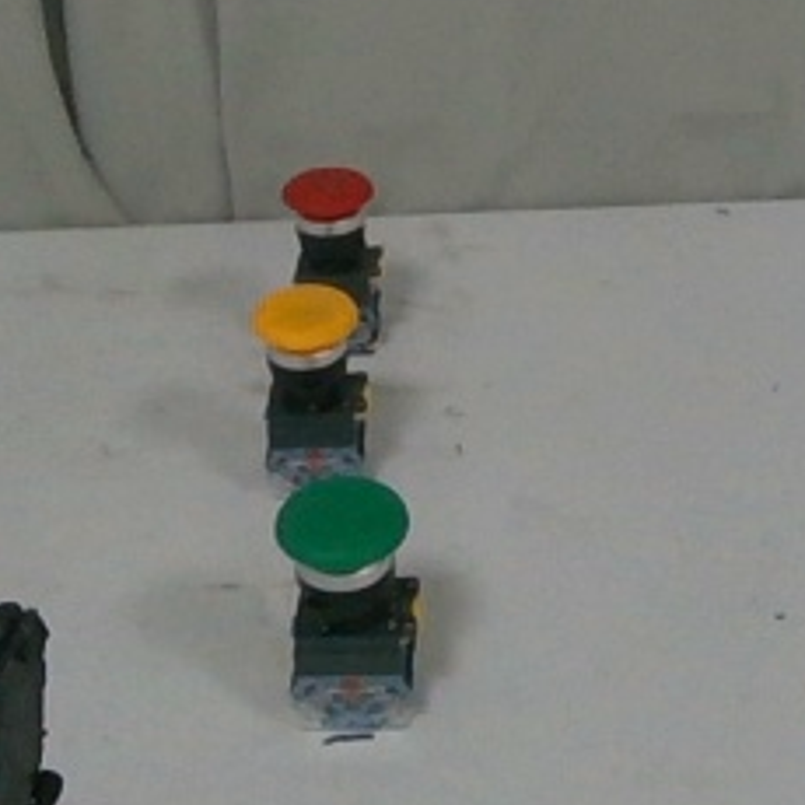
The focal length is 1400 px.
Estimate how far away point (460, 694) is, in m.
0.437
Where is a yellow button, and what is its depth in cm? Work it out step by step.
Position in the image: (299, 316)
Endpoints: (253, 320), (355, 320)
Size in the image = 355 - 253 = 102 px
Physical size ≈ 3.6 cm
Distance from the camera = focal length * physical size / size in the image = 1400 * 3.6 / 102 = 49.4 cm
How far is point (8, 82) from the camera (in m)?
0.642
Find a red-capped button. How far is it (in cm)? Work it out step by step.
Position in the image: (323, 194)
Endpoints: (285, 196), (372, 196)
Size in the image = 372 - 285 = 87 px
Physical size ≈ 3.6 cm
Distance from the camera = focal length * physical size / size in the image = 1400 * 3.6 / 87 = 57.9 cm
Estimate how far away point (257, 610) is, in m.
0.472
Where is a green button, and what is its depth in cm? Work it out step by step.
Position in the image: (341, 526)
Endpoints: (278, 526), (407, 526)
Size in the image = 407 - 278 = 129 px
Physical size ≈ 3.6 cm
Distance from the camera = focal length * physical size / size in the image = 1400 * 3.6 / 129 = 39.1 cm
